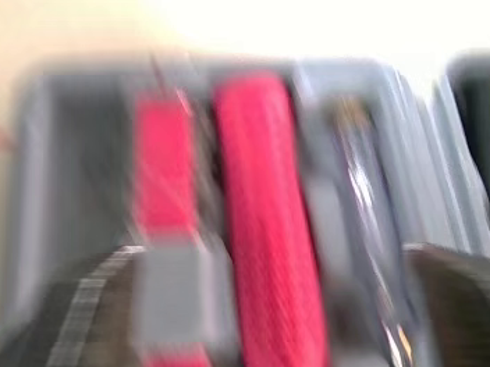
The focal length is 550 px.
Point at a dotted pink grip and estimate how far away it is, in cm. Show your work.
Pixel: (274, 268)
Edge pixels: (233, 260), (312, 250)
Size in pixels = sqrt((312 - 233)^2 + (260 - 250)^2) = 80 px
Actual size: about 2.1 cm
Depth = focal length * actual size / size in pixels = 550 * 2.1 / 80 = 14.4 cm
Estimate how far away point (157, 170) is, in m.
0.148
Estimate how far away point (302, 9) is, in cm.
19.9
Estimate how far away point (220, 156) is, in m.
0.155
